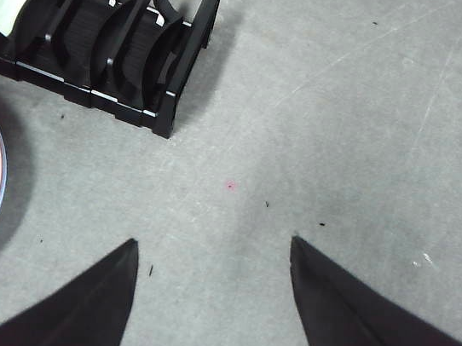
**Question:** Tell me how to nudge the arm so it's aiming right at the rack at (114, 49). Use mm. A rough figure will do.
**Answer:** 73 mm to the left and 44 mm up, roughly.

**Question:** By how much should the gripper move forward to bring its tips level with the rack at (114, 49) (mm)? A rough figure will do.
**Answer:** Approximately 186 mm.

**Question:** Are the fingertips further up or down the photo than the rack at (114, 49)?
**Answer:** The fingertips are further down in the photo.

